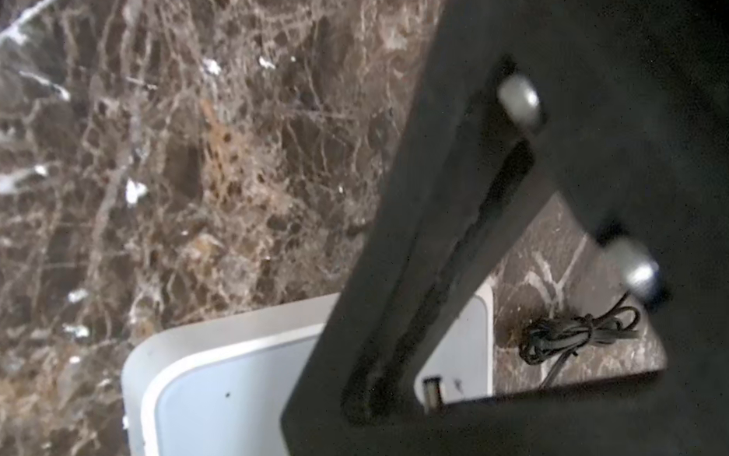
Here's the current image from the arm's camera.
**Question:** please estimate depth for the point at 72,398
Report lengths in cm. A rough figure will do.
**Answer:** The point at 72,398 sits about 13 centimeters away.

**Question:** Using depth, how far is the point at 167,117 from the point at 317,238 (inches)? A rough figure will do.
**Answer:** About 2 inches.

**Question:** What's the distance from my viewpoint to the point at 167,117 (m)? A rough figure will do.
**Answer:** 0.13 meters or so.

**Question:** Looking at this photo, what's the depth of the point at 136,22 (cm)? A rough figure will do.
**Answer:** Somewhere near 13 centimeters.

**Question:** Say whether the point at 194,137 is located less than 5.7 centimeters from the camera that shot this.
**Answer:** No

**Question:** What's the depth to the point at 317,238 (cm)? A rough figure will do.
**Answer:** About 16 centimeters.

